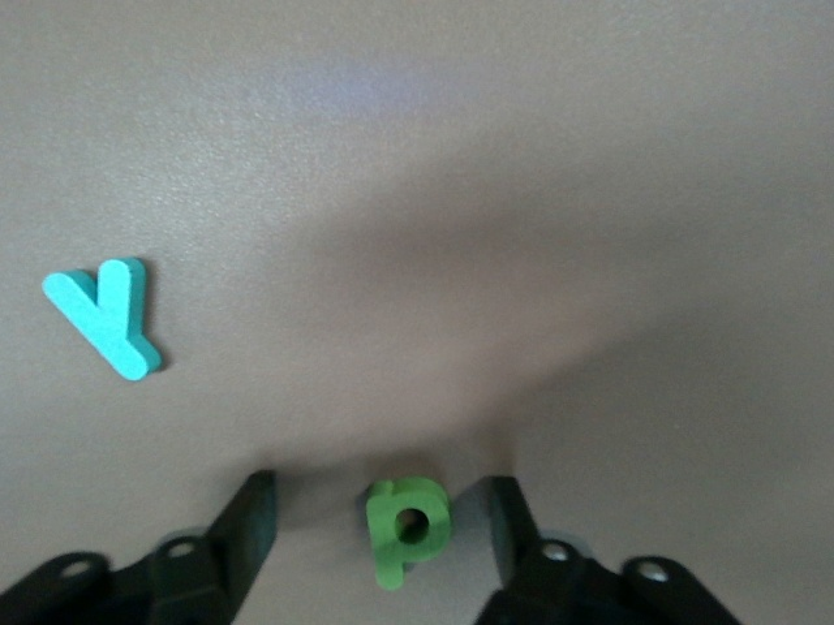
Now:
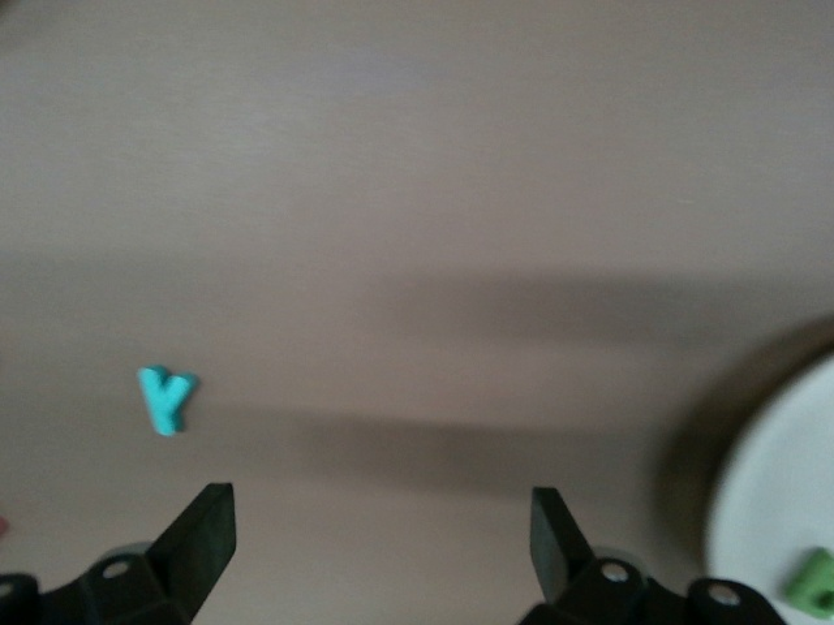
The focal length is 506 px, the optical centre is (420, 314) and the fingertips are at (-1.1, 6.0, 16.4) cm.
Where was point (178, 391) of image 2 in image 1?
[121, 288]
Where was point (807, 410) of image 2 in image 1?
out of view
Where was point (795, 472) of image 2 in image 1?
out of view
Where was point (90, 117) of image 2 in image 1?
out of view
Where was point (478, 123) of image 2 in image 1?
out of view
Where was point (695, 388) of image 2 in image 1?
out of view
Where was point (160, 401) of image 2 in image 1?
[102, 324]
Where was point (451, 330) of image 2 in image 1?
out of view
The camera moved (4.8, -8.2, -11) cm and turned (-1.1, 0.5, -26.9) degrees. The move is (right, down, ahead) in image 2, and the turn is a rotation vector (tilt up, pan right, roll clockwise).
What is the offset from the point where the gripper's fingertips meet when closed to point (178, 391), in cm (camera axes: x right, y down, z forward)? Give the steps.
Match in image 1: (121, 288)
Lens distortion: small
Corrected for the turn = (121, 288) rotated by (1.1, -0.5, 26.9) degrees = (161, 144)
Parallax in y = 144 − 391 = -247 px
Pixels from centre = 144 − 314 = -170 px
Depth = (focal length × move down − pixels from centre × move ahead) ÷ parallax = (506 × (-8.2) − (-170) × (-11)) ÷ (-247) = (-4149.2 − 1870) ÷ (-247) = -6019.2 ÷ (-247) = 24.4 cm
Right of the camera = (x − centre x) × depth ÷ focal length = (178 − 420) × 24.4 ÷ 506 = -11.7 cm
Down from the camera = (y − centre y) × depth ÷ focal length = (391 − 314) × 24.4 ÷ 506 = 3.7 cm
From the fingertips = (right, down, depth) − fingertips = (-11.7, 3.7, 24.4) − (-1.1, 6.0, 16.4) = (-10.6, -2.3, 8.0) cm
Between the fingers? no
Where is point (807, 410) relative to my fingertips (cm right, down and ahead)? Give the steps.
Match in image 1: out of view, so can't triangulate
Depth ≈ 22.0 cm
Right of the camera ≈ 17.0 cm
Down from the camera ≈ 4.2 cm
From the fingertips = (right, down, depth) − fingertips = (17.0, 4.2, 22.0) − (-1.1, 6.0, 16.4) = (18.1, -1.8, 5.6) cm
Between the fingers? no
